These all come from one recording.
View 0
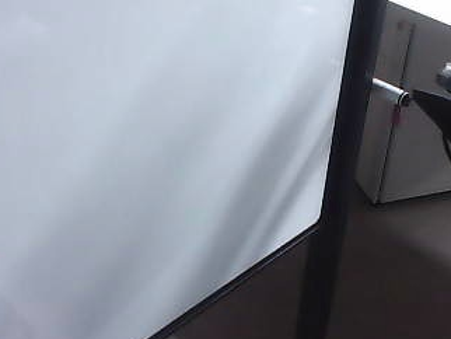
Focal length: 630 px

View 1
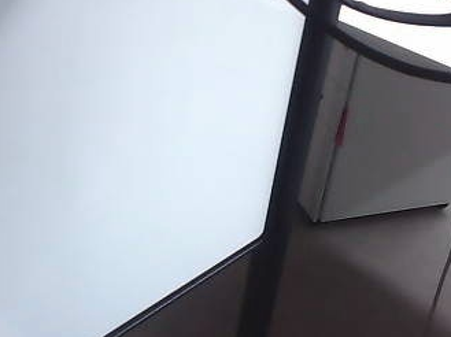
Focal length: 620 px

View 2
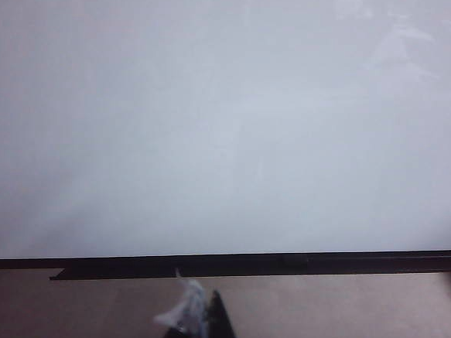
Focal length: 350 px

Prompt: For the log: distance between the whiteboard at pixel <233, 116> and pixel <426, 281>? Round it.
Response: Approximately 0.3 m

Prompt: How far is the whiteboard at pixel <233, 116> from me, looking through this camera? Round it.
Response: Approximately 0.4 m

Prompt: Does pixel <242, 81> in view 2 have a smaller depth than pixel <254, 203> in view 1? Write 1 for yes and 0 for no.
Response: 1

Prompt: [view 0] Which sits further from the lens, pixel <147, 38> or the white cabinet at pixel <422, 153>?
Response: The white cabinet at pixel <422, 153>

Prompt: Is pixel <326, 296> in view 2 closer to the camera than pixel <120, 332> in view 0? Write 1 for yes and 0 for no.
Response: 1

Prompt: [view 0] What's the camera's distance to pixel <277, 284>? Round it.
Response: Approximately 1.6 m

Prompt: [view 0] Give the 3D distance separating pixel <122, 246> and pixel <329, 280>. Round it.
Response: Approximately 0.4 m

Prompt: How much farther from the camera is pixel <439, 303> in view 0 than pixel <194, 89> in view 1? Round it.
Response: 1.0 m

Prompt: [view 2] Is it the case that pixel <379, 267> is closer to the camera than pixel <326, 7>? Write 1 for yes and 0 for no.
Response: 0

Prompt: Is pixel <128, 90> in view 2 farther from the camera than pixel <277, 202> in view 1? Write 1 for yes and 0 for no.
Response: 0

